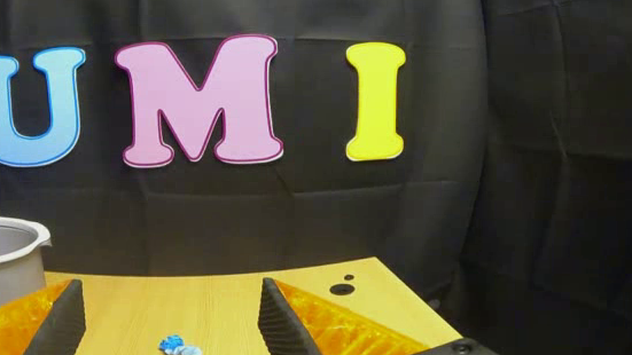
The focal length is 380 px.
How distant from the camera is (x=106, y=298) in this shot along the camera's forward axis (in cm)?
69.0

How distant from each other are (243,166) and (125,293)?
1.430 feet

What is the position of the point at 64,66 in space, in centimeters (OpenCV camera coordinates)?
(-54.6, -27.8, 63.7)

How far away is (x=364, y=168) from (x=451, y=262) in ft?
1.61

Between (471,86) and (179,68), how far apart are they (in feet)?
2.66

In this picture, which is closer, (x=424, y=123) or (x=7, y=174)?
(x=7, y=174)

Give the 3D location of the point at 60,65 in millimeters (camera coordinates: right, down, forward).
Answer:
(-556, -281, 632)

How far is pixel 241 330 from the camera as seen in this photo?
2.109 feet

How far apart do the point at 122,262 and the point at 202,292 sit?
22.6 cm

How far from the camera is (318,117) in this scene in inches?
33.55

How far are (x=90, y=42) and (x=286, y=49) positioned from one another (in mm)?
458

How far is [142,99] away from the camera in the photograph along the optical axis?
2.343 ft

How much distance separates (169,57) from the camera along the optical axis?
2.338ft

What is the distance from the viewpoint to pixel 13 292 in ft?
1.18

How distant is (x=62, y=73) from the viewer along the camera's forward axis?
639mm

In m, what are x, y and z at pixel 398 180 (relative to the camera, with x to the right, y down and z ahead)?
(0.222, 0.014, 0.960)

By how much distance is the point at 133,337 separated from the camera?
1.860ft

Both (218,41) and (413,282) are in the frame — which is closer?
(218,41)

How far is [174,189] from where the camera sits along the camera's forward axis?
78.9 cm

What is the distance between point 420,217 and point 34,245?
2.988 feet
